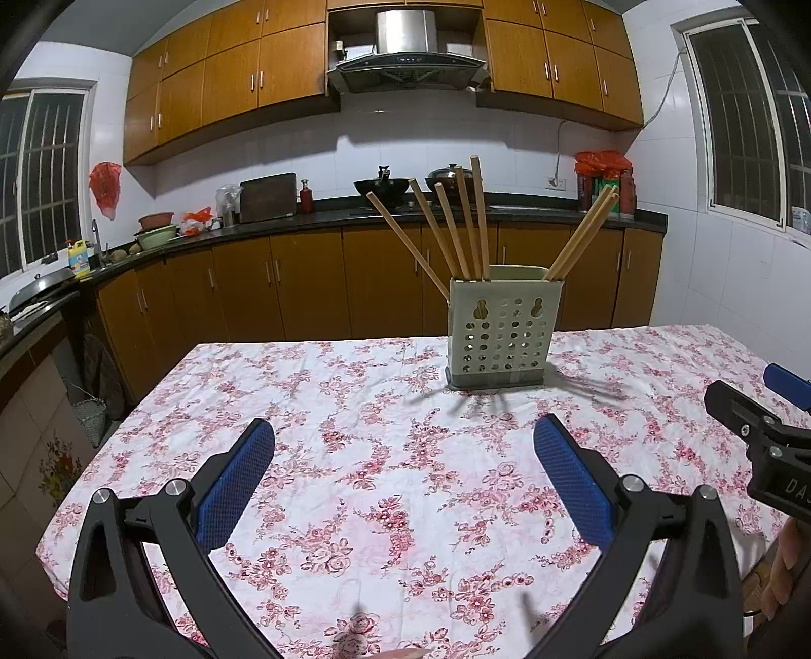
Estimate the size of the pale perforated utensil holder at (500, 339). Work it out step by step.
Actual size: about 15.5 cm
Edges: (501, 387), (507, 265)
Size in the image = sqrt((507 - 501)^2 + (387 - 265)^2) = 122 px
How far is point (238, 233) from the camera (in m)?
1.421
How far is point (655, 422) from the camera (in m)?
0.282
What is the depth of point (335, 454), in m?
0.290
